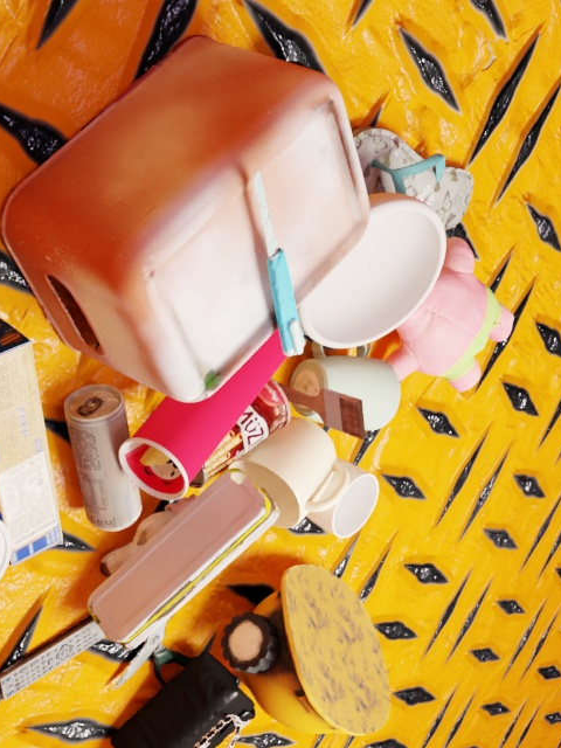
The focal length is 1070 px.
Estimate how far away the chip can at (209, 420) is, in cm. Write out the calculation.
Edge pixels: (274, 330), (151, 494)
Actual size across the view ≈ 19.0 cm
Size in pixels = √((274 − 151)² + (494 − 330)²) = 205 px
Distance = focal length × actual size ÷ size in pixels = 1070 × 19.0 ÷ 205 = 99.2 cm
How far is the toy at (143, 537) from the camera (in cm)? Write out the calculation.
Edge pixels: (106, 576), (192, 496)
Actual size across the view ≈ 12.0 cm
Size in pixels = √((192 − 106)² + (576 − 496)²) = 117 px
Distance = focal length × actual size ÷ size in pixels = 1070 × 12.0 ÷ 117 = 109.7 cm
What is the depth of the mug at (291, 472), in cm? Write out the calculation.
Edge pixels: (258, 487), (327, 432)
Actual size across the view ≈ 9.4 cm
Size in pixels = √((327 − 258)² + (487 − 432)²) = 88 px
Distance = focal length × actual size ÷ size in pixels = 1070 × 9.4 ÷ 88 = 114.3 cm
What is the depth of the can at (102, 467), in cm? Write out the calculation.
Edge pixels: (89, 384), (115, 532)
Actual size across the view ≈ 13.6 cm
Size in pixels = √((115 − 89)² + (532 − 384)²) = 150 px
Distance = focal length × actual size ÷ size in pixels = 1070 × 13.6 ÷ 150 = 97.0 cm
